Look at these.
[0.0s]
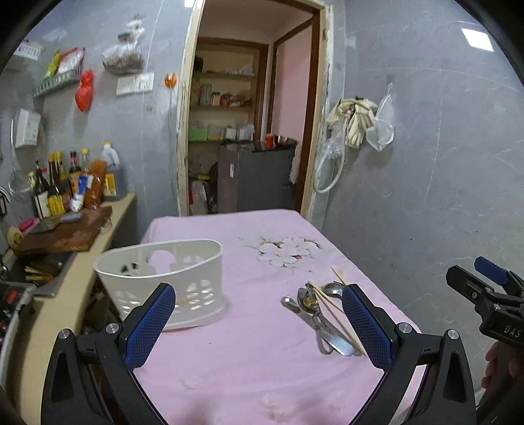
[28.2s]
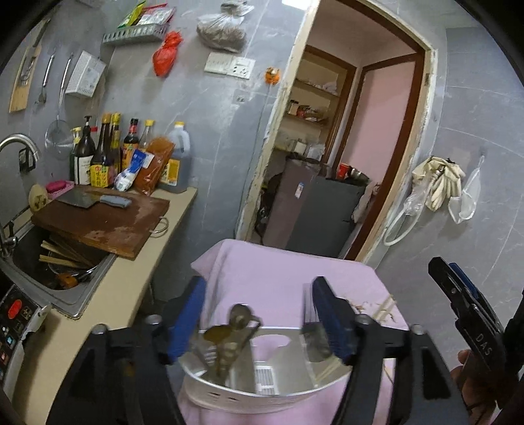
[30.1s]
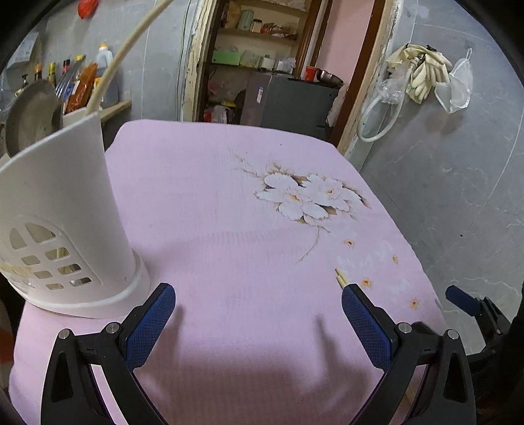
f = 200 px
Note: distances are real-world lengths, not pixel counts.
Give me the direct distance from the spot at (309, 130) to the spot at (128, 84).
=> 102.7 centimetres
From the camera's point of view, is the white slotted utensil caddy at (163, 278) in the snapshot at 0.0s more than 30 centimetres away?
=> No
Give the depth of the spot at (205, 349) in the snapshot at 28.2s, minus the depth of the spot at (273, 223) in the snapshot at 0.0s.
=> -47.9 centimetres
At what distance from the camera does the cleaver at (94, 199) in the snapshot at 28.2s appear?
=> 42.3 centimetres
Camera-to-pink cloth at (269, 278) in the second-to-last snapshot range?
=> 43.4 centimetres
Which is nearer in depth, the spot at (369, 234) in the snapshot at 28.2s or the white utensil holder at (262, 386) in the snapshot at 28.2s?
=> The white utensil holder at (262, 386) in the snapshot at 28.2s
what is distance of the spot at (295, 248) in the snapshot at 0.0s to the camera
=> 52.5 centimetres
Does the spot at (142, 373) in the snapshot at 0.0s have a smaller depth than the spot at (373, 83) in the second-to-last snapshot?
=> Yes
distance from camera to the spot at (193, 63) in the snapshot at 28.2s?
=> 52.6 centimetres
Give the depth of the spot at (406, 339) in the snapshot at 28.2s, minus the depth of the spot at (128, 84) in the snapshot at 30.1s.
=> -41.0 centimetres
